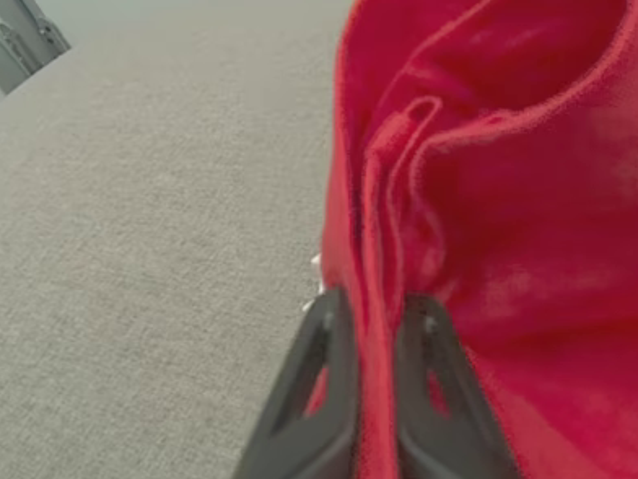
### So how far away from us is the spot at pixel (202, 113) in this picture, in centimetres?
42.4 centimetres

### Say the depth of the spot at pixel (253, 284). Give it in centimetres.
30.3 centimetres

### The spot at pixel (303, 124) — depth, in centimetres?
37.4 centimetres

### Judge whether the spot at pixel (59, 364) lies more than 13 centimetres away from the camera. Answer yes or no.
yes

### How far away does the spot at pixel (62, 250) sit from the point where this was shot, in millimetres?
379 millimetres

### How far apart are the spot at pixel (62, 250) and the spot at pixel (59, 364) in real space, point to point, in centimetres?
7.6 centimetres

